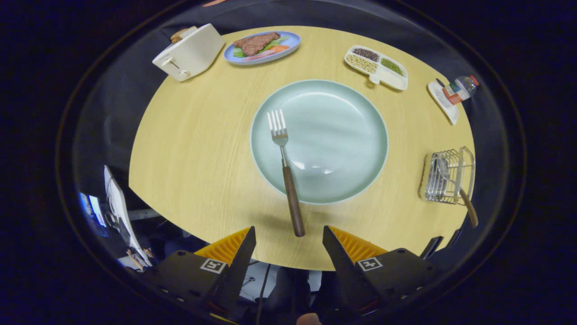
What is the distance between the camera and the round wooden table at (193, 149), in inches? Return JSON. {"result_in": 9.0}
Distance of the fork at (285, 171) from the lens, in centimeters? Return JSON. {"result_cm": 18.1}
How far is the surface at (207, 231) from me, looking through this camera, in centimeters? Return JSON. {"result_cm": 20.9}
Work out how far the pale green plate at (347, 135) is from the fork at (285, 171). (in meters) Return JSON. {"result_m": 0.114}
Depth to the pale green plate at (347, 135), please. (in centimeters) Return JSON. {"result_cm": 20.8}
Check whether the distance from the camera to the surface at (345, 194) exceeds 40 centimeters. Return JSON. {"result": false}
